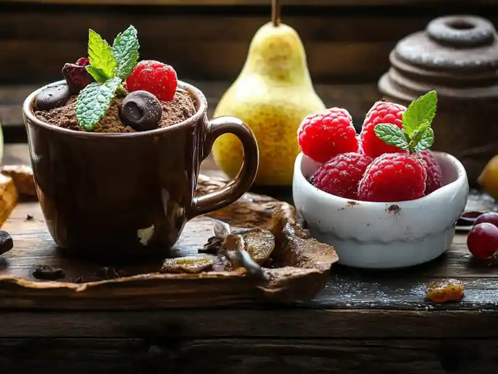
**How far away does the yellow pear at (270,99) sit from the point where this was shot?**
80.3 cm.

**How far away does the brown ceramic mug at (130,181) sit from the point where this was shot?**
69.1 cm.

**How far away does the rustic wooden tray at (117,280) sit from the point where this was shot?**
66.9 cm.

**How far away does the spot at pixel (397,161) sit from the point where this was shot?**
69.5 cm.

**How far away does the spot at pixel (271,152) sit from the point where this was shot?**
79.8 cm.

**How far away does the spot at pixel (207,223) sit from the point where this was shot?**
76.6 cm.

